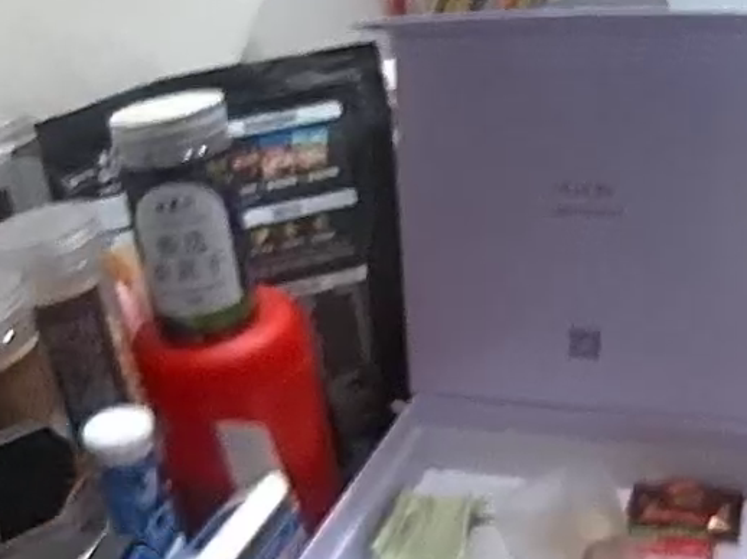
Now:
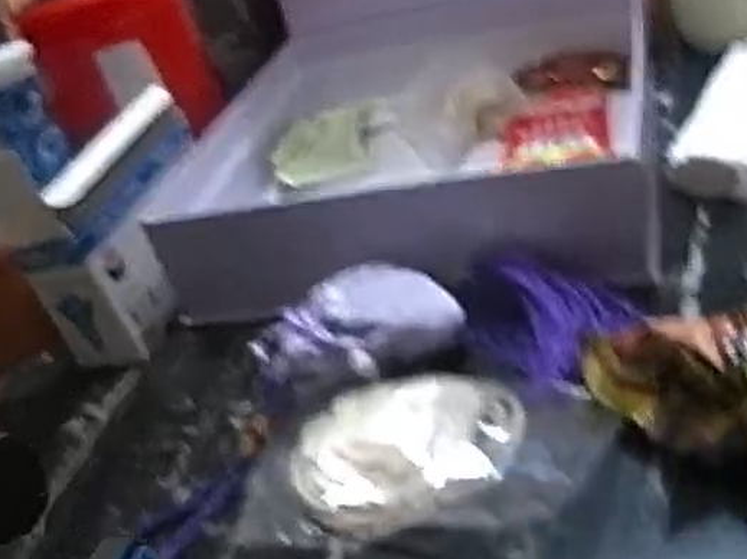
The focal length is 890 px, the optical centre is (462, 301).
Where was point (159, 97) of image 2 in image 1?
[276, 488]
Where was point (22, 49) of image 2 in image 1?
[144, 418]
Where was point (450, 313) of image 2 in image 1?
out of view
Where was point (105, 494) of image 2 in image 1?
out of view
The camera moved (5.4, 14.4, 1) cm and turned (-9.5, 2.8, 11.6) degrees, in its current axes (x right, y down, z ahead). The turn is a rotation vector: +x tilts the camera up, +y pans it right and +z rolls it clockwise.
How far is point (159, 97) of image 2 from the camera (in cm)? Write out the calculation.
Match in image 1: (276, 488)
Lens distortion: too large to triangulate
Depth ≈ 42.3 cm
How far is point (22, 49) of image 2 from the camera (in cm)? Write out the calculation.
Match in image 1: (144, 418)
Lens distortion: too large to triangulate
Depth ≈ 37.5 cm
